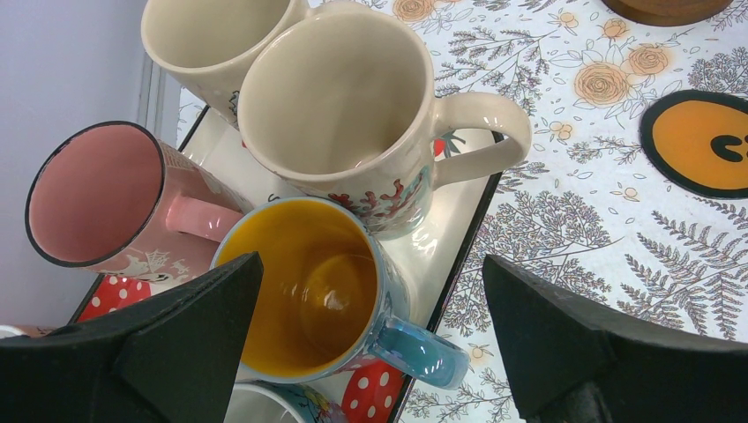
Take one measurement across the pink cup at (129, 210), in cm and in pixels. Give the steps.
Real span ≈ 7.5 cm
Edges: (91, 269), (171, 147)
Span in pixels = √((171 − 91)² + (269 − 147)²) = 146 px
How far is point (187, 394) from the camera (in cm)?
9.2
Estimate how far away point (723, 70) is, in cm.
28.2
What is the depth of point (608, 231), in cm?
26.2
